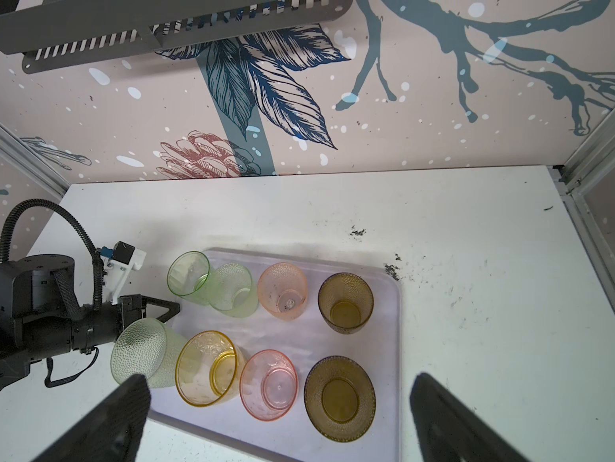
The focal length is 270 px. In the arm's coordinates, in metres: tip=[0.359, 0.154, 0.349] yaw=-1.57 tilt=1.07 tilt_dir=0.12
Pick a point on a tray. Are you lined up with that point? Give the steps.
Tray: pixel (285, 441)
Going straight down, the gripper lands at: (331, 414)
Offset right in the image ≈ -0.065 m
Offset up in the image ≈ -0.028 m
Image right, in the arm's axes = (cos(yaw), sin(yaw)) = (cos(-1.57), sin(-1.57)) = (0.001, -1.000)
Image up, in the arm's axes = (-sin(yaw), cos(yaw)) = (1.000, 0.001)
Move = offset right · image right + offset up · image up = -0.065 · (0.001, -1.000) + (-0.028) · (1.000, 0.001) = (-0.028, 0.065) m
New position = tip + move = (0.359, 0.154) + (-0.028, 0.065) = (0.331, 0.219) m
Distance to move = √((-0.028)² + 0.065²) = 0.071 m
Lined up (within 0.02 m)? 0.071 ≥ 0.02, so no
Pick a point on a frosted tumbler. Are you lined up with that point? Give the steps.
Frosted tumbler: pixel (287, 298)
Going straight down, the gripper lands at: (331, 414)
Offset right in the image ≈ -0.056 m
Offset up in the image ≈ 0.159 m
Image right, in the arm's axes = (cos(yaw), sin(yaw)) = (cos(-1.57), sin(-1.57)) = (0.001, -1.000)
Image up, in the arm's axes = (-sin(yaw), cos(yaw)) = (1.000, 0.001)
Move = offset right · image right + offset up · image up = -0.056 · (0.001, -1.000) + 0.159 · (1.000, 0.001) = (0.159, 0.056) m
New position = tip + move = (0.359, 0.154) + (0.159, 0.056) = (0.518, 0.210) m
Distance to move = √(0.159² + 0.056²) = 0.169 m
Lined up (within 0.02 m)? 0.169 ≥ 0.02, so no
